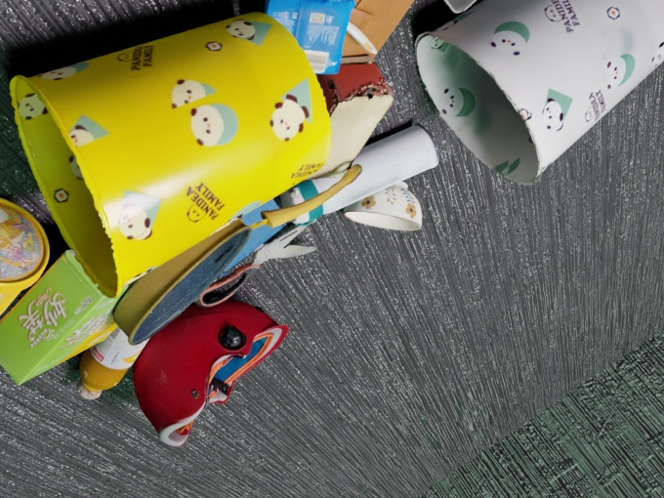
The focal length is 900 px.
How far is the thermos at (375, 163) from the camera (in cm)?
123.8
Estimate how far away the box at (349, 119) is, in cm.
109.5
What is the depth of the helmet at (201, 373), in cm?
130.0
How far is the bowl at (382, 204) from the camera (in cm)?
130.7
